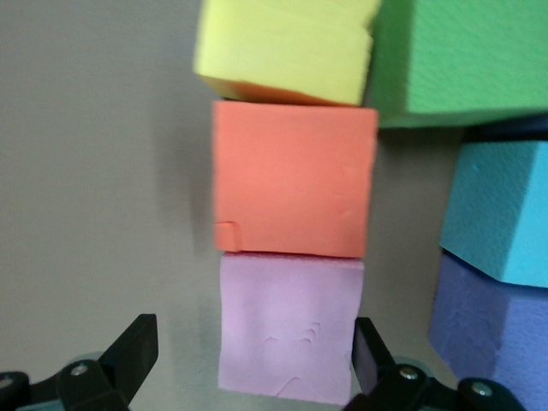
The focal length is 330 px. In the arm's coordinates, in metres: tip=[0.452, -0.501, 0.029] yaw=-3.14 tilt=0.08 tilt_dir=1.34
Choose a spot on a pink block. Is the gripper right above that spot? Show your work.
Pink block: pixel (289, 307)
Where the gripper would land: (255, 334)
Error right in the image ~ 0.017 m
Error up in the image ~ 0.024 m
Image right, in the arm's axes = (cos(yaw), sin(yaw)) = (cos(-3.14), sin(-3.14)) = (-1.000, -0.002)
Image up, in the arm's axes = (-sin(yaw), cos(yaw)) = (0.002, -1.000)
Move = error right * image right + error up * image up = 0.017 * (-1.000, -0.002) + 0.024 * (0.002, -1.000) = (-0.017, -0.024) m
New position = tip + move = (0.452, -0.501) + (-0.017, -0.024) = (0.435, -0.525) m
Length of the move = sqrt((-0.017)**2 + (-0.024)**2) = 0.029 m
Lined up (within 0.02 m)? 0.029 >= 0.02, so no
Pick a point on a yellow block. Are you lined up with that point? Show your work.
Yellow block: pixel (289, 51)
Where the gripper would land: (255, 334)
Error right in the image ~ 0.018 m
Error up in the image ~ 0.125 m
Image right, in the arm's axes = (cos(yaw), sin(yaw)) = (cos(-3.14), sin(-3.14)) = (-1.000, -0.002)
Image up, in the arm's axes = (-sin(yaw), cos(yaw)) = (0.002, -1.000)
Move = error right * image right + error up * image up = 0.018 * (-1.000, -0.002) + 0.125 * (0.002, -1.000) = (-0.018, -0.125) m
New position = tip + move = (0.452, -0.501) + (-0.018, -0.125) = (0.434, -0.626) m
Length of the move = sqrt((-0.018)**2 + (-0.125)**2) = 0.126 m
Lined up (within 0.02 m)? 0.126 >= 0.02, so no
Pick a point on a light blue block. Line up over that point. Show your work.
Light blue block: pixel (495, 224)
Where the gripper would land: (255, 334)
Error right in the image ~ 0.110 m
Error up in the image ~ 0.056 m
Image right, in the arm's axes = (cos(yaw), sin(yaw)) = (cos(-3.14), sin(-3.14)) = (-1.000, -0.002)
Image up, in the arm's axes = (-sin(yaw), cos(yaw)) = (0.002, -1.000)
Move = error right * image right + error up * image up = 0.110 * (-1.000, -0.002) + 0.056 * (0.002, -1.000) = (-0.110, -0.056) m
New position = tip + move = (0.452, -0.501) + (-0.110, -0.056) = (0.342, -0.557) m
Length of the move = sqrt((-0.110)**2 + (-0.056)**2) = 0.123 m
Already lined up (within 0.02 m)? 0.123 >= 0.02, so no
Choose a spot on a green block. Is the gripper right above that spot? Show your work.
Green block: pixel (455, 62)
Where the gripper would land: (255, 334)
Error right in the image ~ 0.080 m
Error up in the image ~ 0.121 m
Image right, in the arm's axes = (cos(yaw), sin(yaw)) = (cos(-3.14), sin(-3.14)) = (-1.000, -0.002)
Image up, in the arm's axes = (-sin(yaw), cos(yaw)) = (0.002, -1.000)
Move = error right * image right + error up * image up = 0.080 * (-1.000, -0.002) + 0.121 * (0.002, -1.000) = (-0.080, -0.121) m
New position = tip + move = (0.452, -0.501) + (-0.080, -0.121) = (0.372, -0.622) m
Length of the move = sqrt((-0.080)**2 + (-0.121)**2) = 0.145 m
Lined up (within 0.02 m)? 0.145 >= 0.02, so no
